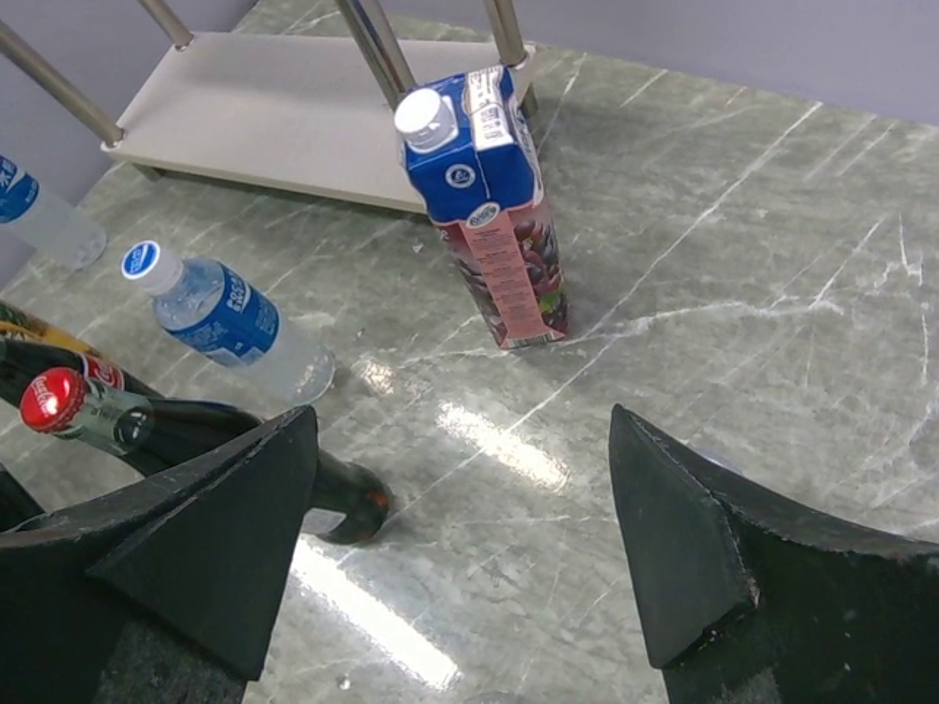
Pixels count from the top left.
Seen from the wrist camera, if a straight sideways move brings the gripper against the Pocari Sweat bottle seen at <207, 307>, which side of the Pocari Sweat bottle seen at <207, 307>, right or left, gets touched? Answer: right
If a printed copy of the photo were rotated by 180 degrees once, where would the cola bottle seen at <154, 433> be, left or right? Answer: right
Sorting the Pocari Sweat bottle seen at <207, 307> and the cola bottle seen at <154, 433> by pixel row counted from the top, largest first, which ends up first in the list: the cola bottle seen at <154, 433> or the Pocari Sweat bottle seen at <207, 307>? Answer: the cola bottle
